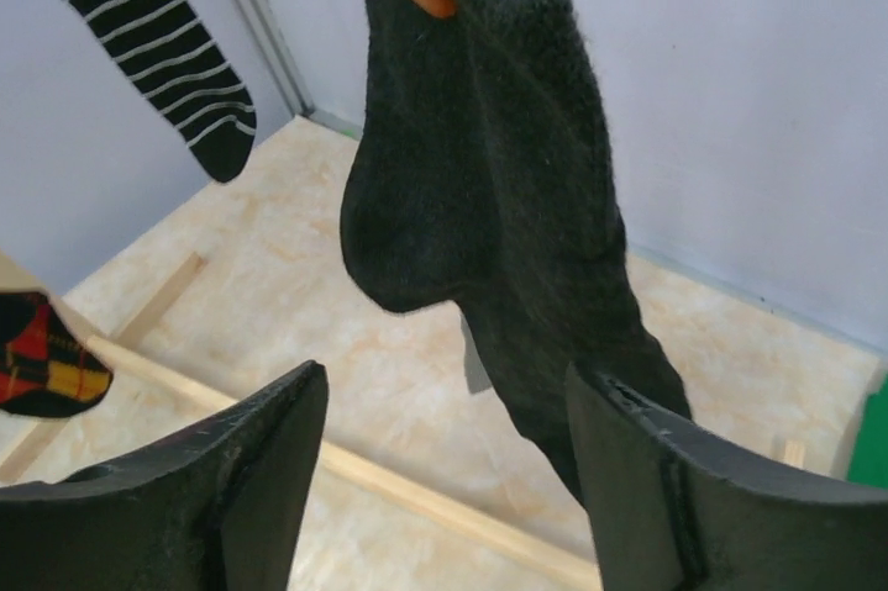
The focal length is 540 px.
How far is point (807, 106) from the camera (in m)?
0.338
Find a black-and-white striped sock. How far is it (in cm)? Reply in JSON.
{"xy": [161, 47], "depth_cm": 27.9}
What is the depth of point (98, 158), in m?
0.639
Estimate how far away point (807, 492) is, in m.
0.063
